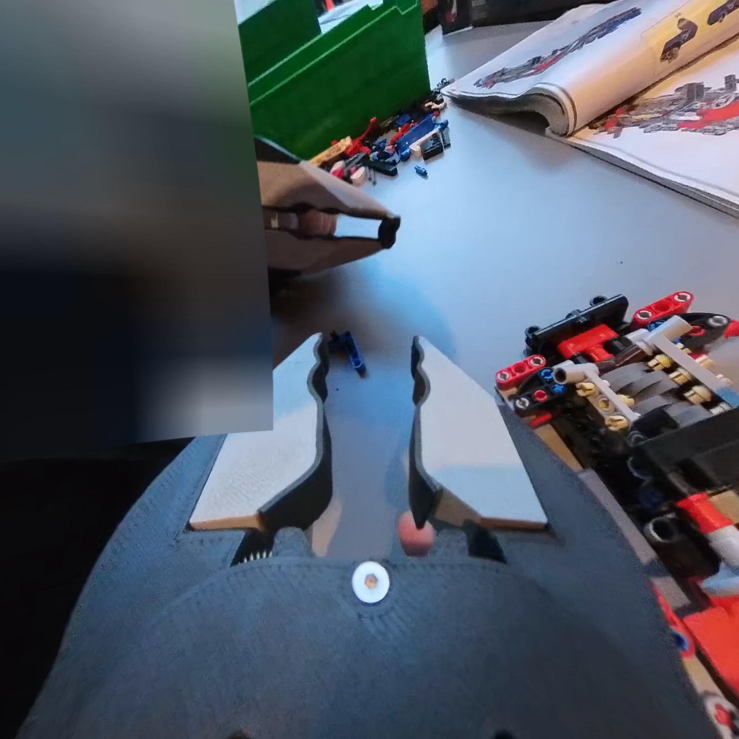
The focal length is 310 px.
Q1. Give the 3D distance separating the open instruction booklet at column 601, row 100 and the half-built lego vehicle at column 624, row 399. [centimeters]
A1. Approximately 27.8 cm.

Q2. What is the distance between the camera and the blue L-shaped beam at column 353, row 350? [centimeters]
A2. Estimated at 22.6 cm.

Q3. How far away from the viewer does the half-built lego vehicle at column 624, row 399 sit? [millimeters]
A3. 117 mm.

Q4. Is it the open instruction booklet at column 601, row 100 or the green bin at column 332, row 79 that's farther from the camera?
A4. The farther one is the green bin.

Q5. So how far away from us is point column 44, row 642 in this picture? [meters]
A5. Around 0.184 m.

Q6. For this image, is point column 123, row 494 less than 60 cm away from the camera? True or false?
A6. true

